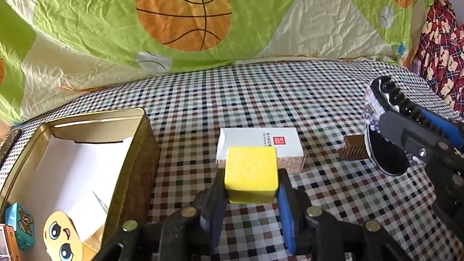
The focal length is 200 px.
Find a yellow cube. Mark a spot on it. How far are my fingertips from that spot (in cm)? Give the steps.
Where the fingertips would meet: at (250, 176), depth ≈ 13.1 cm
Yellow cube: at (250, 168), depth ≈ 10.7 cm
Forward = object depth − fingertip depth = 10.7 − 13.1 = -2.4 cm
Right of the fingertips ≈ 0.0 cm
Down from the fingertips ≈ -1.1 cm
Total distance = √(forward² + right² + down²) = √((-2.4)² + 0.0² + (-1.1)²) = 2.6 cm
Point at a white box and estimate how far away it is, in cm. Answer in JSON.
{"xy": [284, 139], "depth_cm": 18.0}
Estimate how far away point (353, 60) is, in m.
0.417
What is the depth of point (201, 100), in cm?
27.7
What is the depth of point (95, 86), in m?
0.294
